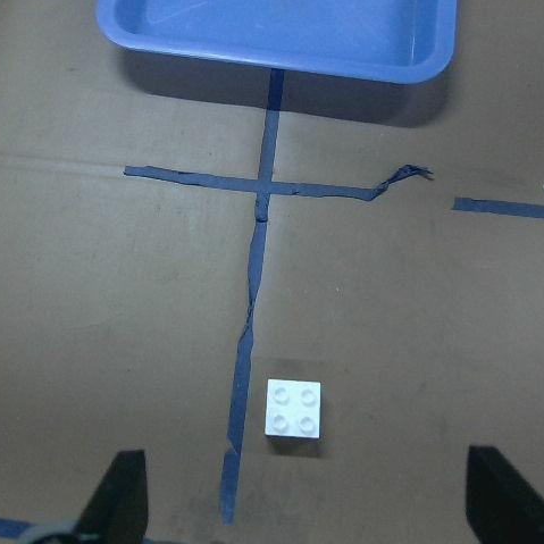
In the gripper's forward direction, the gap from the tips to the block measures 147 millimeters.
